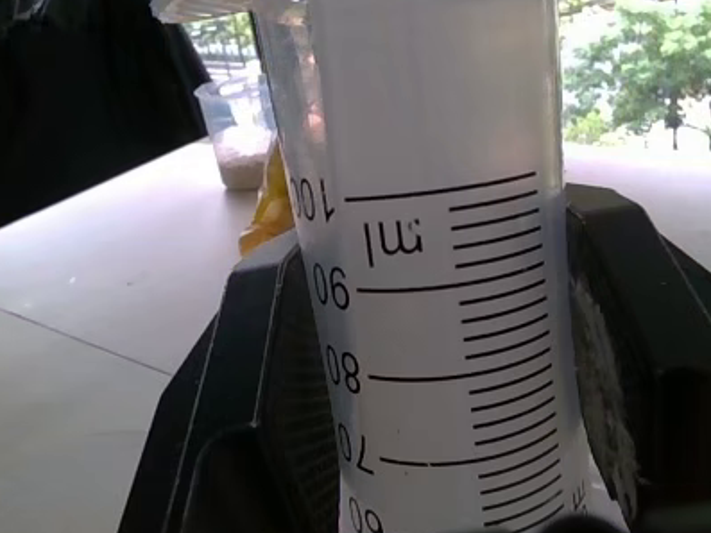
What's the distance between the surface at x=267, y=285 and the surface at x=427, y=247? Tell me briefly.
The segment joining the surface at x=267, y=285 and the surface at x=427, y=247 has a length of 1.9cm.
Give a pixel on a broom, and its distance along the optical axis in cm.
I can't spot any broom.
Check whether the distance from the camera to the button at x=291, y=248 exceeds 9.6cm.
I can't find the button in this picture.
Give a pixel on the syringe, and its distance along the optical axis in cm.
x=428, y=233, 7.6cm
